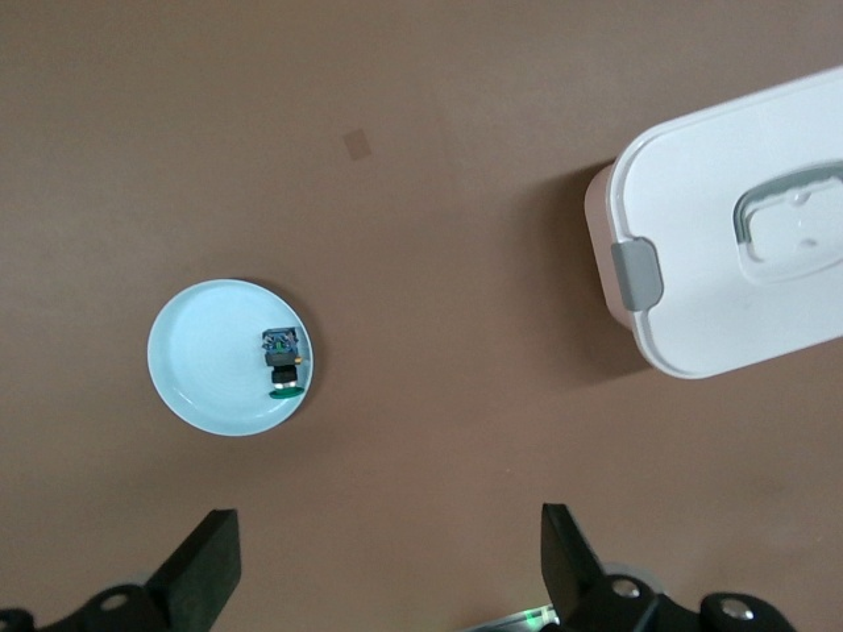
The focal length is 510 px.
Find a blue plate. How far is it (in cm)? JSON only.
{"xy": [186, 383], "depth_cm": 59.8}
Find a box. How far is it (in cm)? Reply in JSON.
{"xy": [738, 249], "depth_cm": 44.9}
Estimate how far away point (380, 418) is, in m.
0.622
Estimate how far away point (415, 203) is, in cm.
57.5
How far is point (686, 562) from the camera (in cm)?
68.9
